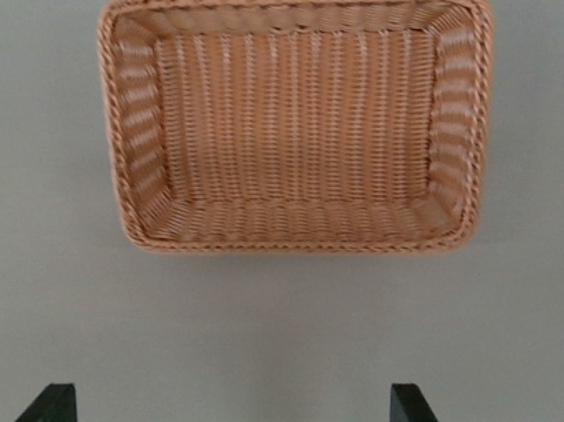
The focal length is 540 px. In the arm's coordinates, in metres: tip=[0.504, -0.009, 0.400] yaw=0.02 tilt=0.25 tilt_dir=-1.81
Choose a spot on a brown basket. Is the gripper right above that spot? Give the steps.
Brown basket: pixel (286, 118)
Going straight down, the gripper lands at: (283, 127)
Error right in the image ~ 0.003 m
Error up in the image ~ 0.009 m
Image right, in the arm's axes = (cos(yaw), sin(yaw)) = (cos(0.02), sin(0.02)) = (1.000, 0.020)
Image up, in the arm's axes = (-sin(yaw), cos(yaw)) = (-0.020, 1.000)
Move = error right * image right + error up * image up = 0.003 * (1.000, 0.020) + 0.009 * (-0.020, 1.000) = (0.003, 0.009) m
Goal = tip + move = (0.504, -0.009) + (0.003, 0.009) = (0.507, 0.000) m
Length of the move = sqrt(0.003**2 + 0.009**2) = 0.009 m
Lined up (within 0.02 m)? 0.009 < 0.02, so yes
